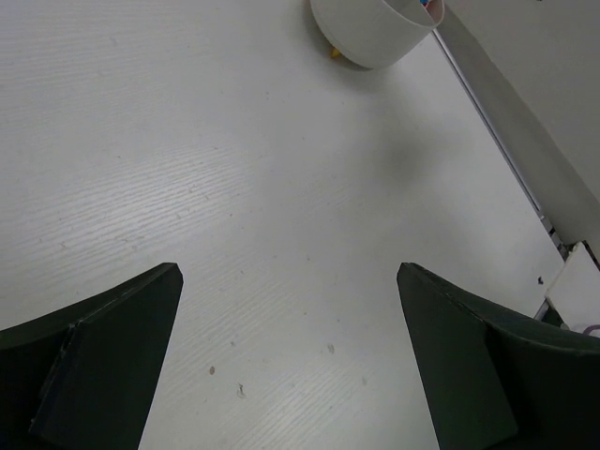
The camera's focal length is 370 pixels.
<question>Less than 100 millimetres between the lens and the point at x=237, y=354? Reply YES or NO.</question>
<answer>NO</answer>
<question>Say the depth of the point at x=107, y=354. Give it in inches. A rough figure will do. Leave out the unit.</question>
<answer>4</answer>
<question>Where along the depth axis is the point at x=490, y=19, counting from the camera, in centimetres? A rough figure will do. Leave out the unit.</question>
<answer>61</answer>
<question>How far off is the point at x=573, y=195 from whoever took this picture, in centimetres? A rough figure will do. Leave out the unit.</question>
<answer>63</answer>
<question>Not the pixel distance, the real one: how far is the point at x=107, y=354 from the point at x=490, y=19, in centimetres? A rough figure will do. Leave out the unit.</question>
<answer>74</answer>
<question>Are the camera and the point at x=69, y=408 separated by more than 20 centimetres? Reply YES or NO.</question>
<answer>NO</answer>
